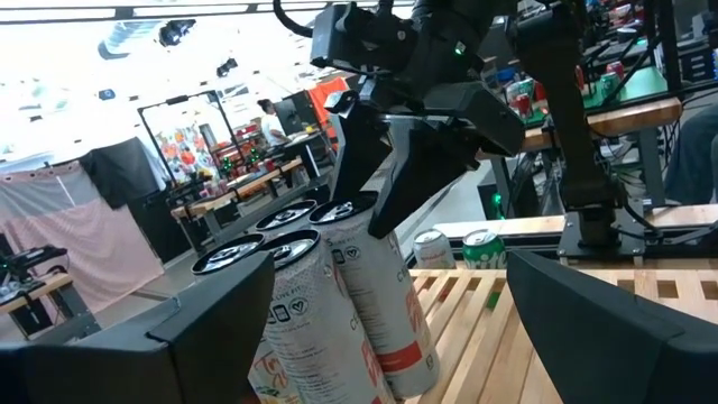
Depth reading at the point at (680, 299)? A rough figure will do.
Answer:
It's 1 foot away.
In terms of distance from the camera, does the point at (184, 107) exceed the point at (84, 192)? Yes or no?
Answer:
yes
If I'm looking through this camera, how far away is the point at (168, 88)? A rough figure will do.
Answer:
I'd say 14 feet.
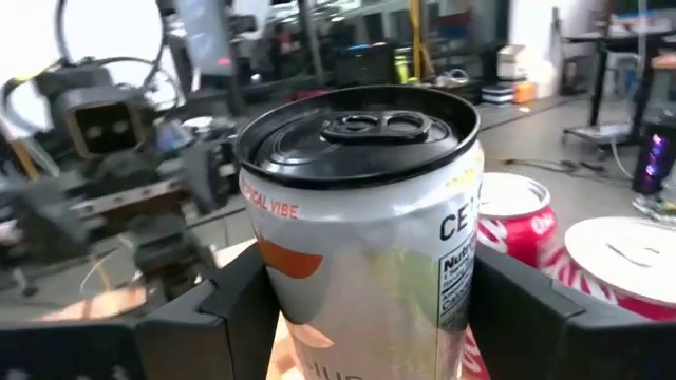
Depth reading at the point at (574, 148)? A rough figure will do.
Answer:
It's 10 feet away.
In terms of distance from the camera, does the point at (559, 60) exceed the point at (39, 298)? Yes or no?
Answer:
yes
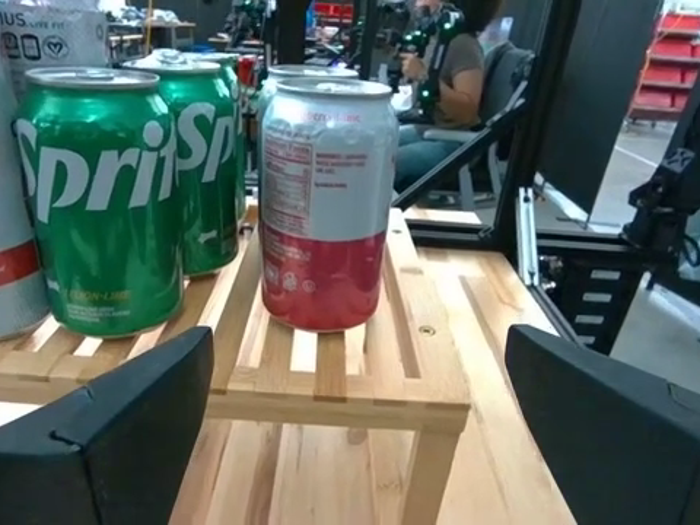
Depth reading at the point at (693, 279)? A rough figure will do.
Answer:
It's 9 feet away.
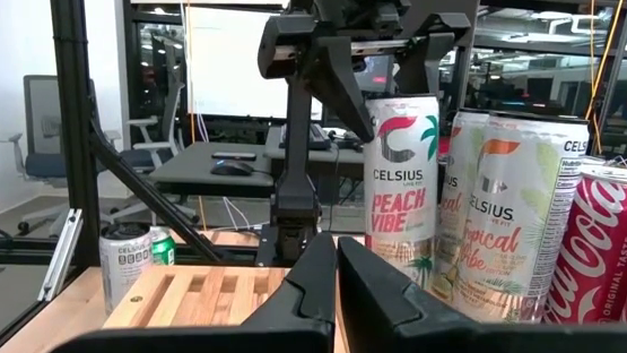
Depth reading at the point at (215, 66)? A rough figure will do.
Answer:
It's 11 feet away.
